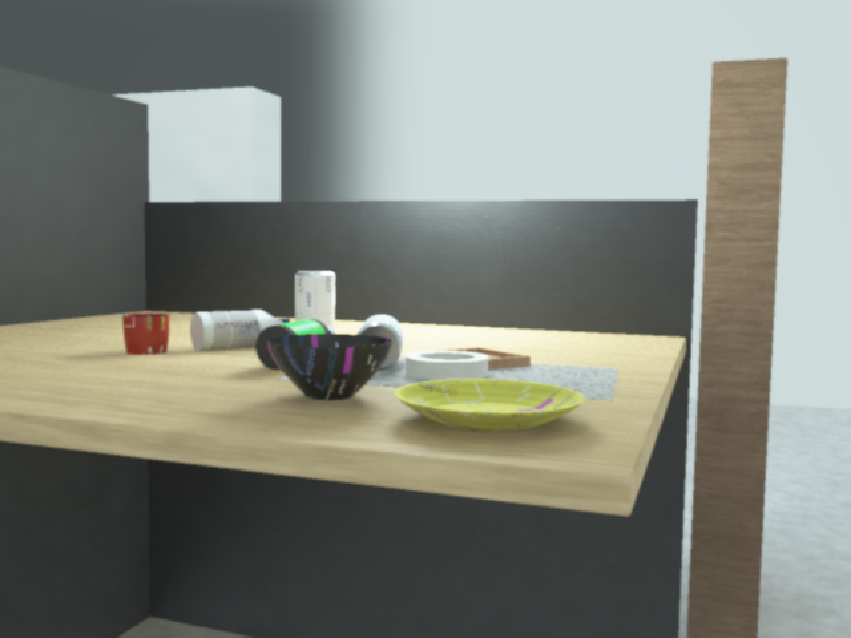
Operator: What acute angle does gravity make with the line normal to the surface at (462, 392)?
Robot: 31 deg.
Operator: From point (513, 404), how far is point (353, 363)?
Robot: 172 millimetres.
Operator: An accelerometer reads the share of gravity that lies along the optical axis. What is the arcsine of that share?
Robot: 5 deg.
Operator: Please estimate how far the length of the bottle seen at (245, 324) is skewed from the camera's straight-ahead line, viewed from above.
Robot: 54 deg.
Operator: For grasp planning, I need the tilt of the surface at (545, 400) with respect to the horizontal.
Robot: 30 deg.
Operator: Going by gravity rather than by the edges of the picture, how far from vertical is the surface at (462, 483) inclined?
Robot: 0 deg.
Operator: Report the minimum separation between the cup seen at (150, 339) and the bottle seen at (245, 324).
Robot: 37 millimetres.
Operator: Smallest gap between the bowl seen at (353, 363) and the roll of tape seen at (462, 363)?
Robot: 101 millimetres.
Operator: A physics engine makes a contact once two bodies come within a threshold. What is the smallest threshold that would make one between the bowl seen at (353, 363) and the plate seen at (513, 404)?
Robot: 50 millimetres.
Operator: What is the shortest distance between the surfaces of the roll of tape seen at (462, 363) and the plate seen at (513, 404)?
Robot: 139 millimetres.
